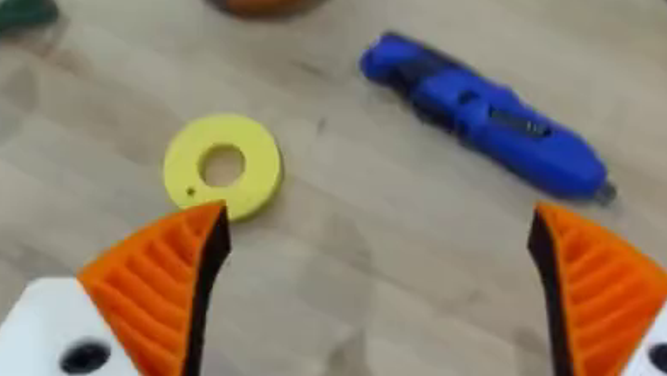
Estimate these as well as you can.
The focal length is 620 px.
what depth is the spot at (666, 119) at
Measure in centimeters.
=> 49.6cm
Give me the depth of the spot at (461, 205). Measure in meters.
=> 0.479m
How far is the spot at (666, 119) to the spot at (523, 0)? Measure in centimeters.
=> 15.9cm
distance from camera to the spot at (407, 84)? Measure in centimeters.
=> 48.6cm
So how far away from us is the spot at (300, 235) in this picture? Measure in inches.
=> 18.8in
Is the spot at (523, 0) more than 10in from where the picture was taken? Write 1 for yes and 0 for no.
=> 1
